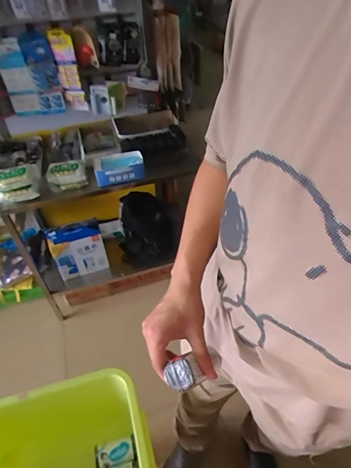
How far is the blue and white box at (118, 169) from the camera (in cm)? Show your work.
Opposite edges: (94, 173), (144, 163)
Real span ≈ 20.2 cm
Span in the image = √((144 − 94)² + (173 − 163)²) = 51 px
Focal length ≈ 320 px
Distance = focal length × real span / span in the image = 320 × 20.2 / 51 = 126.7 cm
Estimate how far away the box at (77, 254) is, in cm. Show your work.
Opposite edges: (52, 256), (103, 241)
Real span ≈ 25.9 cm
Span in the image = √((103 − 52)² + (256 − 241)²) = 53 px
Distance = focal length × real span / span in the image = 320 × 25.9 / 53 = 156.4 cm
